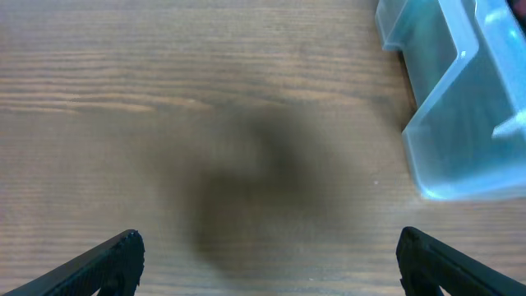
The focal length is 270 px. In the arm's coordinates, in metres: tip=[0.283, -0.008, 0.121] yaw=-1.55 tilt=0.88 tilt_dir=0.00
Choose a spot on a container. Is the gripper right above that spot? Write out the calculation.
Container: pixel (457, 37)
Going straight down, the gripper lands at: (258, 257)
Offset right in the image ≈ 0.133 m
Offset up in the image ≈ 0.135 m
Image right, in the arm's axes = (cos(yaw), sin(yaw)) = (cos(-1.55), sin(-1.55)) = (0.021, -1.000)
Image up, in the arm's axes = (-sin(yaw), cos(yaw)) = (1.000, 0.021)
Move = offset right × image right + offset up × image up = 0.133 × (0.021, -1.000) + 0.135 × (1.000, 0.021) = (0.138, -0.130) m
New position = tip + move = (0.283, -0.008) + (0.138, -0.130) = (0.421, -0.138) m
Length of the move = √(0.138² + (-0.130)²) = 0.190 m
Lined up (within 0.02 m)? 0.190 ≥ 0.02, so no
